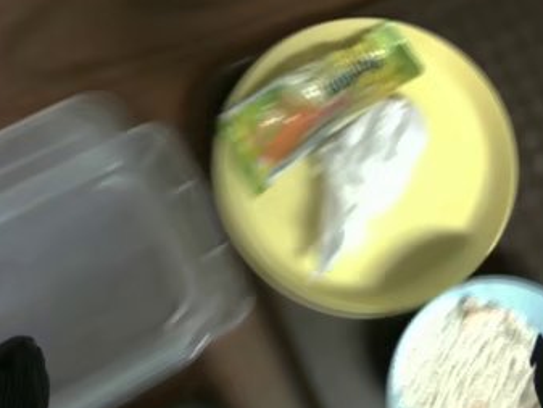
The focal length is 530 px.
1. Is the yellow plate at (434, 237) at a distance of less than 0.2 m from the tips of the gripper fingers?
Nope
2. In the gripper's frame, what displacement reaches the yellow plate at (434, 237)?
Right 0.095 m, down 0.111 m, forward 0.213 m
